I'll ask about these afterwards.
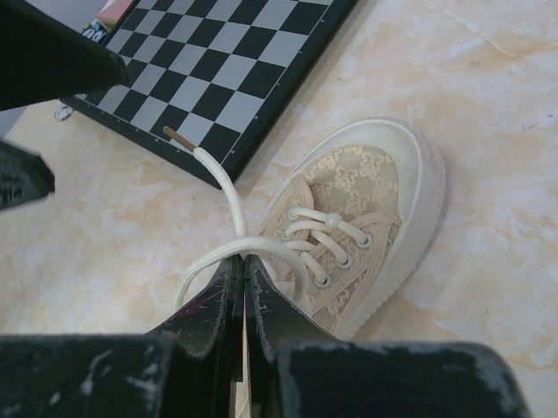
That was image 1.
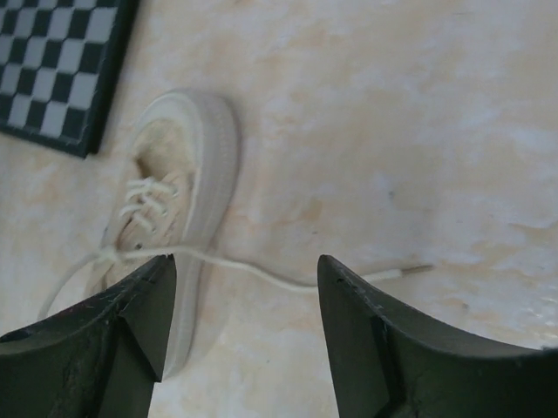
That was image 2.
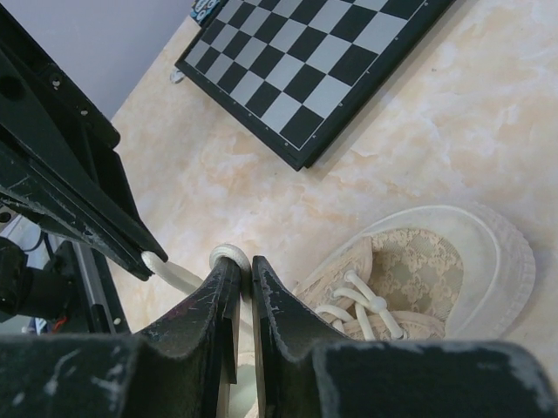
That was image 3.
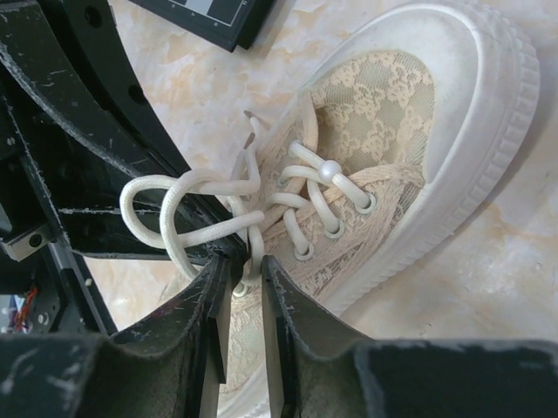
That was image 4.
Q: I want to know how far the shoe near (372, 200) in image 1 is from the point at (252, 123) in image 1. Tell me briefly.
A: roughly 0.137 metres
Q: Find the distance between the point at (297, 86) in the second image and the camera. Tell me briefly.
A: Somewhere near 0.303 metres.
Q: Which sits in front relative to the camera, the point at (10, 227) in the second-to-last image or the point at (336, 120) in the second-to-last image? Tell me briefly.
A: The nearer one is the point at (336, 120) in the second-to-last image.
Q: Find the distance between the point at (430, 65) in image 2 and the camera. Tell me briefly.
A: Looks like 0.263 metres.
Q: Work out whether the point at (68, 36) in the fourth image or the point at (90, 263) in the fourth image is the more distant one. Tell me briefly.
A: The point at (90, 263) in the fourth image sits farther back.
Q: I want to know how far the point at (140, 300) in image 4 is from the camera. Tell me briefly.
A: I'd say 0.322 metres.
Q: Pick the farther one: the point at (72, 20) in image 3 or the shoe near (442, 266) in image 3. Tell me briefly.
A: The point at (72, 20) in image 3 is deeper.
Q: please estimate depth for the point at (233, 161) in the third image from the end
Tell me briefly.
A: The depth is 0.293 metres.
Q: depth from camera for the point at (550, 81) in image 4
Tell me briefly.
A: Its depth is about 0.164 metres.
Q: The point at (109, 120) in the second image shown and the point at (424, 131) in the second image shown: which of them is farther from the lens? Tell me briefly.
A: The point at (109, 120) in the second image shown, I'd say.
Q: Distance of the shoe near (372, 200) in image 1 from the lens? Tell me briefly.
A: Maybe 0.231 metres.
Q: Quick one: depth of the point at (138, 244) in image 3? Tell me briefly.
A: It's 0.136 metres away.
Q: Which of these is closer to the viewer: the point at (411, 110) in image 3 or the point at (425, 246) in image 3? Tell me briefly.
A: the point at (425, 246) in image 3
